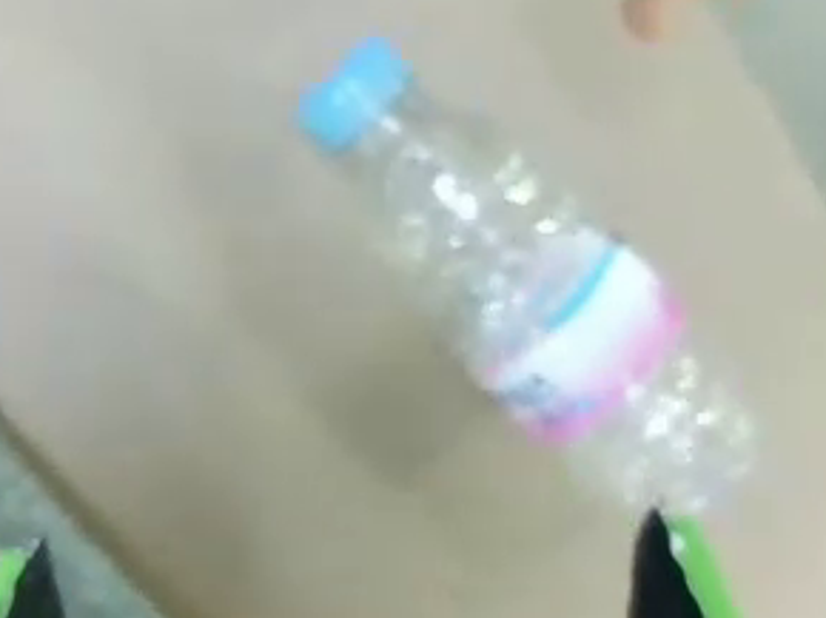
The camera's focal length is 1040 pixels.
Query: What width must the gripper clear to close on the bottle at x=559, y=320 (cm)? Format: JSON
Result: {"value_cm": 5.1}
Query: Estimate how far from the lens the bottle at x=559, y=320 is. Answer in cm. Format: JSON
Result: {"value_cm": 26.8}
